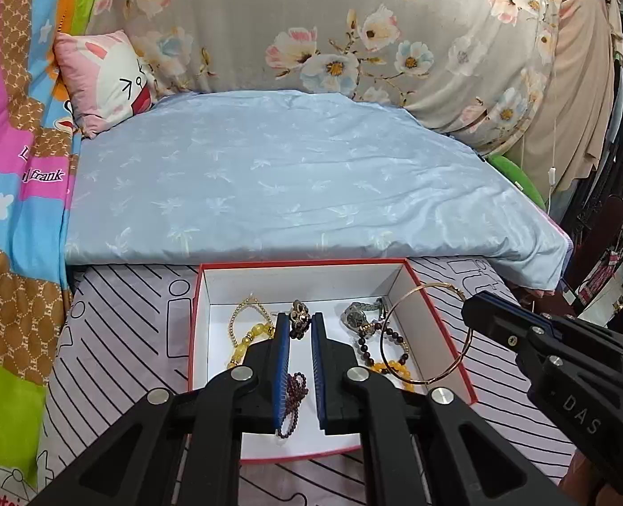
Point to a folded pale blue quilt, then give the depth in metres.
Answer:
(299, 173), 0.485 metres

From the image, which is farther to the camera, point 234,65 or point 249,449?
point 234,65

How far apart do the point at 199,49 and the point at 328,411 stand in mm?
1054

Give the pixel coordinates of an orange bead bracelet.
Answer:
(394, 365)

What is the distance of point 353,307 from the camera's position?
29.9cm

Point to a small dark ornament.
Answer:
(299,312)

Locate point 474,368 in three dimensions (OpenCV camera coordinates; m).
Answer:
(0.203, 0.143, 0.275)

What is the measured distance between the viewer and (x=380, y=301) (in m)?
0.329

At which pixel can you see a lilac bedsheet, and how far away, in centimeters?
(120, 360), 21.6 centimeters

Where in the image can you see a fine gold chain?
(239, 312)

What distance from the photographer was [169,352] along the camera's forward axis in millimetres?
240

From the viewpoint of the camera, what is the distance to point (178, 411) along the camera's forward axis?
0.065 m

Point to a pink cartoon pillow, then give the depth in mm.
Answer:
[106, 74], 478 mm

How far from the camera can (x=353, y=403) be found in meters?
0.071

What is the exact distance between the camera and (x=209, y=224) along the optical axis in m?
0.342

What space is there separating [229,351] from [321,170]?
37.9 centimetres

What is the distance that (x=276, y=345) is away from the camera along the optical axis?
96 mm

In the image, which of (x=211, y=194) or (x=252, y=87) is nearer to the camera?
(x=211, y=194)

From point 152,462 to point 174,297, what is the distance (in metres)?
0.277

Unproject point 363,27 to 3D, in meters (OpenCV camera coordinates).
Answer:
(0.197, -0.804, 0.728)

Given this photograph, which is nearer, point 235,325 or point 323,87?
point 235,325

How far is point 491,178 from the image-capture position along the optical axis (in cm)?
77.9

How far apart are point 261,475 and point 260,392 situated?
17.6cm
